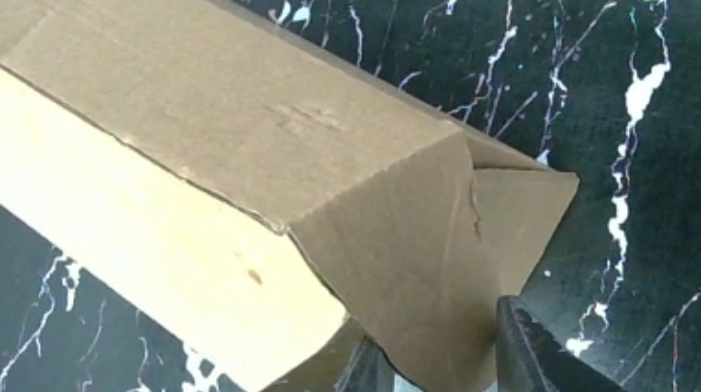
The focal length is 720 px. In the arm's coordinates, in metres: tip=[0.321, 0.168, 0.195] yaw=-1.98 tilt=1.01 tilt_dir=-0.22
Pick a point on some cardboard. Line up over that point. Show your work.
Cardboard: at (246, 184)
Spot straight below the gripper: (442, 308)
Error right in the picture ~ -0.020 m
Error up in the picture ~ 0.021 m
Picture right, in the arm's axes = (cos(yaw), sin(yaw)) = (cos(-1.98), sin(-1.98)) = (-0.398, -0.917)
Picture up, in the arm's axes = (-sin(yaw), cos(yaw)) = (0.917, -0.398)
Move = error right * picture right + error up * picture up = -0.020 * (-0.398, -0.917) + 0.021 * (0.917, -0.398) = (0.027, 0.010) m
Target = tip + move = (0.321, 0.168) + (0.027, 0.010) = (0.348, 0.178) m
Distance to move = sqrt(0.027**2 + 0.010**2) = 0.029 m
Lined up before the move (within 0.02 m)? 0.029 >= 0.02, so no
